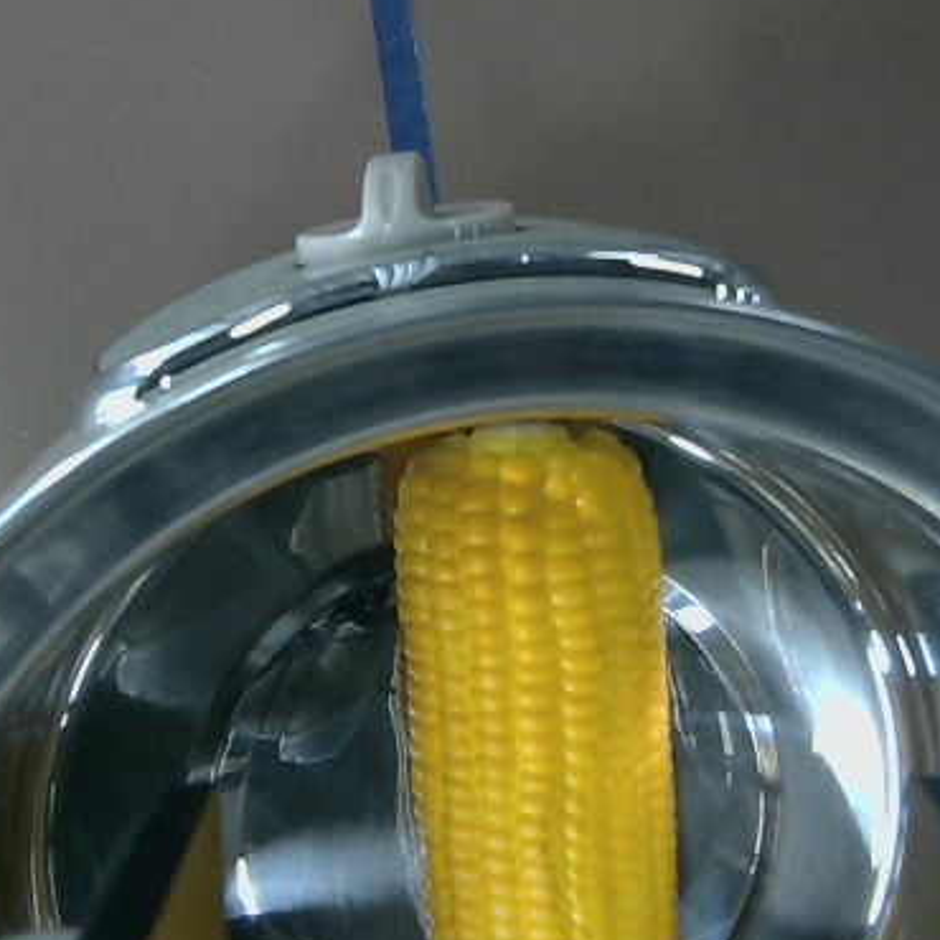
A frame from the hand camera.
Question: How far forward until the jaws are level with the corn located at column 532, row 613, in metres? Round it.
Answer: 0.05 metres.

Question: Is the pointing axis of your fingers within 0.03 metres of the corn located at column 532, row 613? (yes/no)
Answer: Yes.

